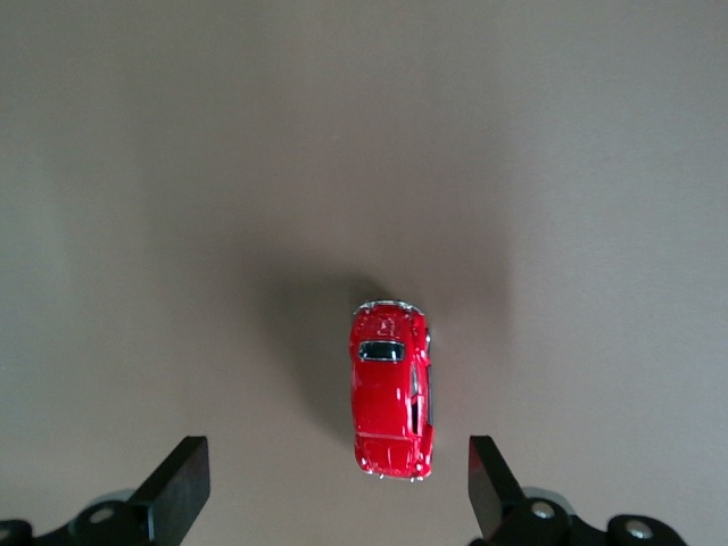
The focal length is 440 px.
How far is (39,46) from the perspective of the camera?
29.2 cm

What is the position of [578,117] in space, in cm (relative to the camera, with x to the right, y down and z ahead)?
(10.7, -8.1, 22.2)

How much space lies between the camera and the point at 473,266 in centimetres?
25.0

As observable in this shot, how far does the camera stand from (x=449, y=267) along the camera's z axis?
25.3 centimetres

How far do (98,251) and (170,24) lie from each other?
0.161 m

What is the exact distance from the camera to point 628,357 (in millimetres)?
238

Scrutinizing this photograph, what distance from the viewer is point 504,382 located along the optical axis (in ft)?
0.847

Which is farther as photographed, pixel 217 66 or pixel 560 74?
pixel 217 66

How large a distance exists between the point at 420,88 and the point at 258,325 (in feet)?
0.583

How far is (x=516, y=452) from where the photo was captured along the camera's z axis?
0.264 meters

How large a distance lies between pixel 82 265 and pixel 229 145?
0.493 ft

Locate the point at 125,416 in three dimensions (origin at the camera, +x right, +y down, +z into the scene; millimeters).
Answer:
(-186, 107, 337)

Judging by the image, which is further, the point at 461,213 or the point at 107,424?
the point at 107,424

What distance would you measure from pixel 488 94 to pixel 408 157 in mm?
52

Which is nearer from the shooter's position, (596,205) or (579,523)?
(579,523)

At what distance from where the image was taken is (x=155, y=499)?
11.4cm

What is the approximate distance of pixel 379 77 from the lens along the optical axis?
0.244 metres

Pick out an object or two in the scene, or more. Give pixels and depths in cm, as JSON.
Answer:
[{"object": "red beetle toy", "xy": [390, 389], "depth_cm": 23.2}]
